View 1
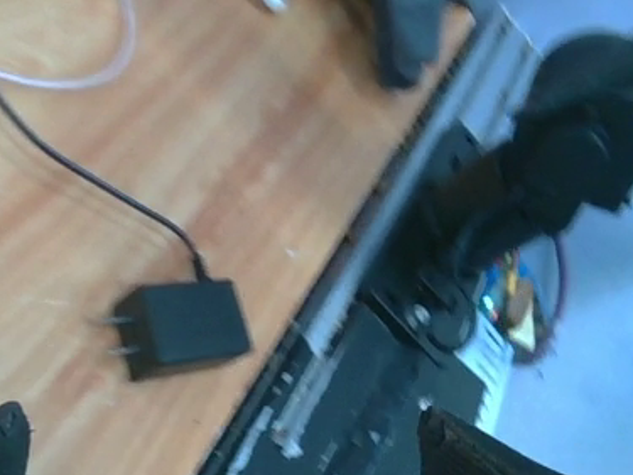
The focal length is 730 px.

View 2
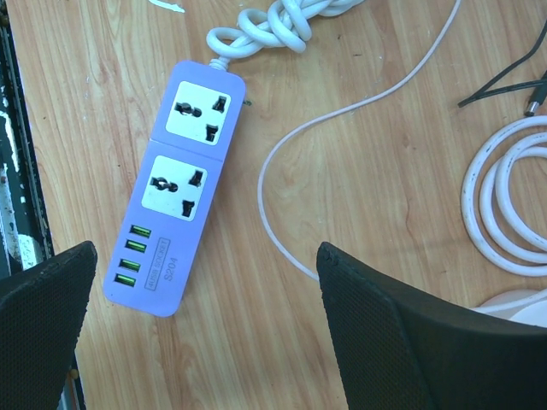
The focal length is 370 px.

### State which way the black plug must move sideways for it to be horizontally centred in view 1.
right

